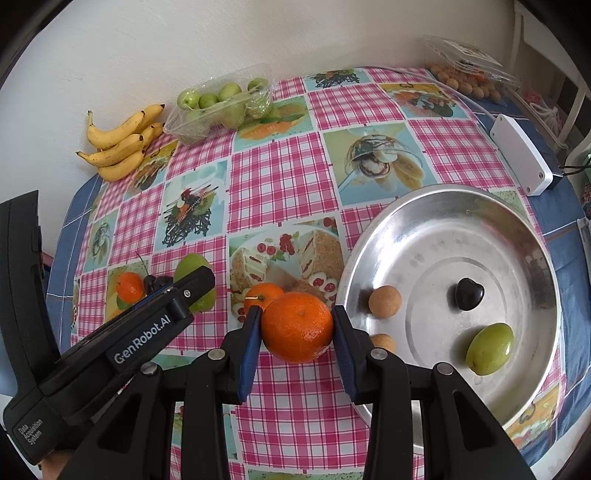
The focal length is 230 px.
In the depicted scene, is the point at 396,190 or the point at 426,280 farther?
the point at 396,190

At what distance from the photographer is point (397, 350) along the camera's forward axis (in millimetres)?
162

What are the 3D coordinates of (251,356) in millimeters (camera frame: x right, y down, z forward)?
(-18, 43, 86)

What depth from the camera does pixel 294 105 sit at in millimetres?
303

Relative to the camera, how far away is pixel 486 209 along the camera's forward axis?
157 millimetres

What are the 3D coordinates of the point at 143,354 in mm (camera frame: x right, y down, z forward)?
(-59, 39, 67)

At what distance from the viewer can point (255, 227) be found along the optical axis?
235 mm

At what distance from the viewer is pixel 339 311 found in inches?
4.30

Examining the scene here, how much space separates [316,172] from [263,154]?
80mm

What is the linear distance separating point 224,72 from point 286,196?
12.41 inches

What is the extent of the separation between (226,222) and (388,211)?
0.17m

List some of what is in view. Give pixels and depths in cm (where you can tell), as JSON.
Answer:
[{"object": "dark fruit", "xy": [469, 293], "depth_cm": 14.2}, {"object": "metal tray", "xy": [532, 236]}, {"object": "orange", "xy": [297, 326], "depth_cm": 9.9}, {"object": "small green fruit", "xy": [489, 349]}]

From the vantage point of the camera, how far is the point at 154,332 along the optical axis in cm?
7.5

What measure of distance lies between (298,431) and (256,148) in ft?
1.07

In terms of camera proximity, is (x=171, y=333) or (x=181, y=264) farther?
(x=181, y=264)

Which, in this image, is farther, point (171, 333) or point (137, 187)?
point (137, 187)

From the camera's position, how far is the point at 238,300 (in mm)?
212

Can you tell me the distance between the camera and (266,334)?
0.346 feet
